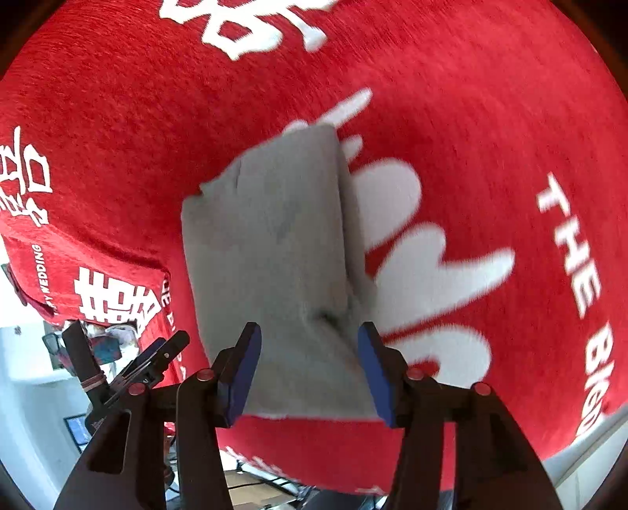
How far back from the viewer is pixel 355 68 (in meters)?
0.196

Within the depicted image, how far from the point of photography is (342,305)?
0.184 meters

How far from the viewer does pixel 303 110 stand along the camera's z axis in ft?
0.781

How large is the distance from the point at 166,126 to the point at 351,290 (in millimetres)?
268

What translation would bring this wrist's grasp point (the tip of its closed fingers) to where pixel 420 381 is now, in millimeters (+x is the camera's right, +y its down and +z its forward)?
(38, 4, -58)

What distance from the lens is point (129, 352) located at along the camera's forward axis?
2.351 ft

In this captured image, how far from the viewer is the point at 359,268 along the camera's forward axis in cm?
18.9

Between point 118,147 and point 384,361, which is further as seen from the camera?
point 118,147

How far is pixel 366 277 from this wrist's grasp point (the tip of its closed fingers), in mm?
78

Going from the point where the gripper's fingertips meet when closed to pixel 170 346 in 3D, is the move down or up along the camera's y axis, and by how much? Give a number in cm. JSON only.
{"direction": "down", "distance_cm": 4.8}

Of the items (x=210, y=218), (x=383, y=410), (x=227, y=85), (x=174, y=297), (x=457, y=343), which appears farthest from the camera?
(x=174, y=297)

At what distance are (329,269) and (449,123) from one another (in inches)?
6.35

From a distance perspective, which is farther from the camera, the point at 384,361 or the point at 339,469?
the point at 339,469

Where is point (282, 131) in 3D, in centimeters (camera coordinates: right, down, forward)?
(-3.3, -16.5, 25.8)

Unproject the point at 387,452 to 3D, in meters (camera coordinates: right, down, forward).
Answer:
(0.075, 0.177, 0.172)

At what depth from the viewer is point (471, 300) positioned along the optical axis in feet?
0.455

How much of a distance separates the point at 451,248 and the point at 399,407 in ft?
0.408

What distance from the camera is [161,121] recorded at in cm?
19.8

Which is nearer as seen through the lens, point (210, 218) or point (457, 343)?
point (457, 343)

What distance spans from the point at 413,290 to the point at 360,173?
0.106m

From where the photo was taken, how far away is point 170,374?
553 millimetres

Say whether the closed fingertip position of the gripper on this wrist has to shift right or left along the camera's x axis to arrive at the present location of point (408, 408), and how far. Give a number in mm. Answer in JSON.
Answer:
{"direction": "right", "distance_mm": 32}

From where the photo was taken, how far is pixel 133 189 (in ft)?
0.873

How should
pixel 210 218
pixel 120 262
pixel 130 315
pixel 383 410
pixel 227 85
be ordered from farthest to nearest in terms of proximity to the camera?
pixel 130 315 → pixel 120 262 → pixel 210 218 → pixel 227 85 → pixel 383 410

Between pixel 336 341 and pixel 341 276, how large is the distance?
0.053 metres

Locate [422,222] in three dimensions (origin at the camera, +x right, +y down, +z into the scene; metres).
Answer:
(0.083, -0.033, 0.161)

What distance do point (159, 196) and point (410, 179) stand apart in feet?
1.096
